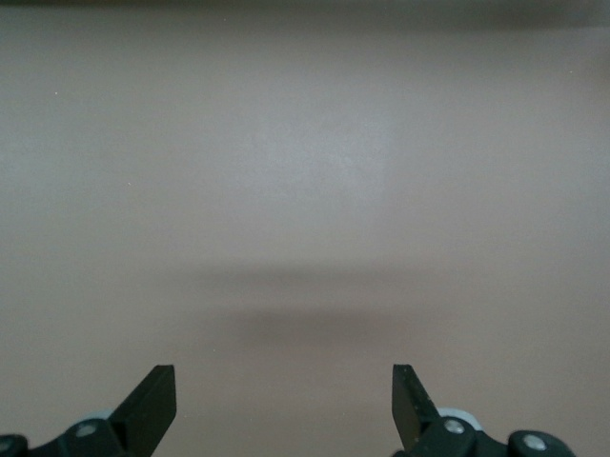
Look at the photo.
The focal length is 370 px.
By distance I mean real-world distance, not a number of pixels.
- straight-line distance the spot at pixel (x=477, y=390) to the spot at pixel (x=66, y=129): 29.3 inches
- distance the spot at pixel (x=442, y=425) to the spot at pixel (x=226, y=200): 19.2 inches
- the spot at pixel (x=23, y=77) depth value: 21.3 inches
